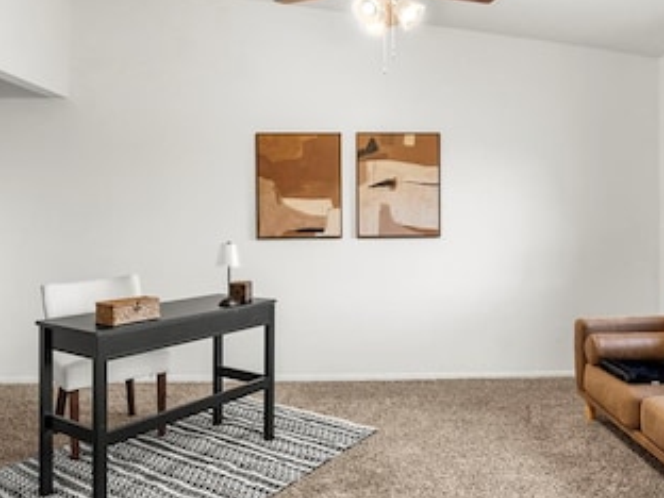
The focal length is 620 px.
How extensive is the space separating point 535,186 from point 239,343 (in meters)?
2.53

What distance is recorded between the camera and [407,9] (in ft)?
8.54

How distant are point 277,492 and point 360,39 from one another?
3.21m

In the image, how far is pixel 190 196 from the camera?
470 centimetres

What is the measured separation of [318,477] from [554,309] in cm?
248

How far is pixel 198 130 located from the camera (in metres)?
4.66

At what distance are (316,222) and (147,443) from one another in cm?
192

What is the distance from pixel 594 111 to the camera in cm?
451

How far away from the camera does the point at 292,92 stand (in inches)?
182

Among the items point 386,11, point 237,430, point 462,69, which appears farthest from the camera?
point 462,69

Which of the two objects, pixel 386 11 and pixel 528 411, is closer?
pixel 386 11

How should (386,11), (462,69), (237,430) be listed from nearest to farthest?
(386,11), (237,430), (462,69)

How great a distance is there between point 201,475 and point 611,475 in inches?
75.8

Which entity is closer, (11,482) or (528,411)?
(11,482)

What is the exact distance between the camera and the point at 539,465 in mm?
3009

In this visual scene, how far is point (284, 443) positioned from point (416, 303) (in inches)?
66.0

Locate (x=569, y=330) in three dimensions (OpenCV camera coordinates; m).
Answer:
(1.83, 0.62, 4.61)

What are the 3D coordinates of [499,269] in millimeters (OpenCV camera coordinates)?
(1287, 147, 4609)

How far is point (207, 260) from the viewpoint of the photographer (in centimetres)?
471

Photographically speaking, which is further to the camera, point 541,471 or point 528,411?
point 528,411

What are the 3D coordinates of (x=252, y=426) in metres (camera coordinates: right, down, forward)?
(-0.44, 1.02, 3.66)

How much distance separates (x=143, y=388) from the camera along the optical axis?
4.66 meters

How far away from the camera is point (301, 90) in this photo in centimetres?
461
